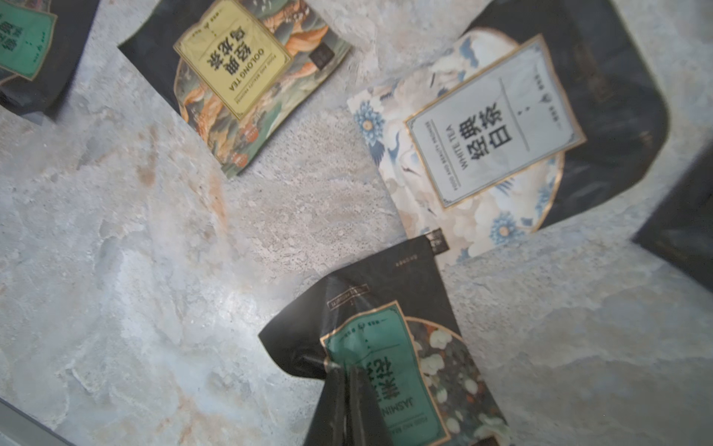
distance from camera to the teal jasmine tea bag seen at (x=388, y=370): 0.098 m
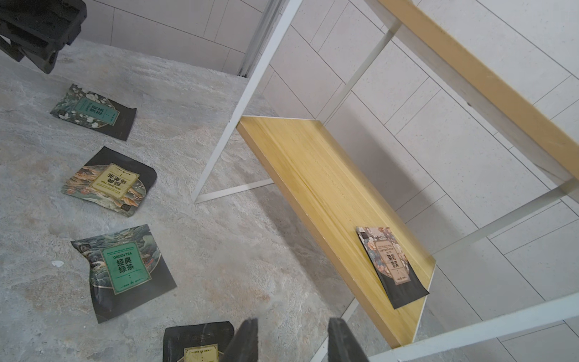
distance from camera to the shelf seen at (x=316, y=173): 0.316 m
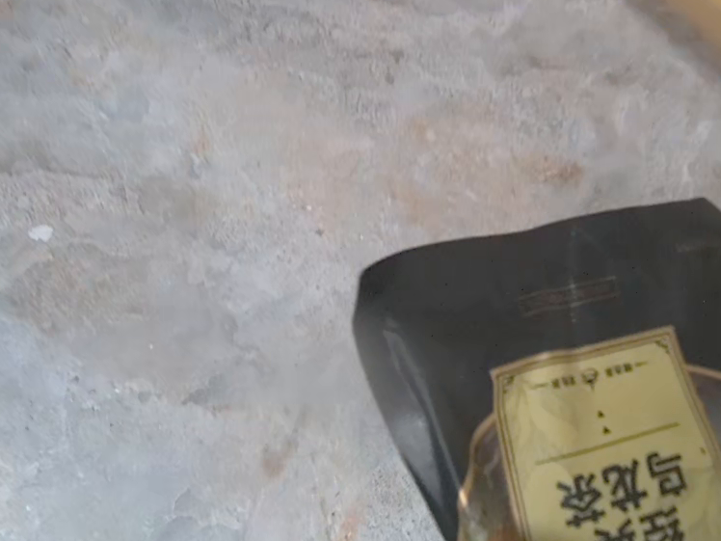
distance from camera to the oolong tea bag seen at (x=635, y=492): 0.110 m
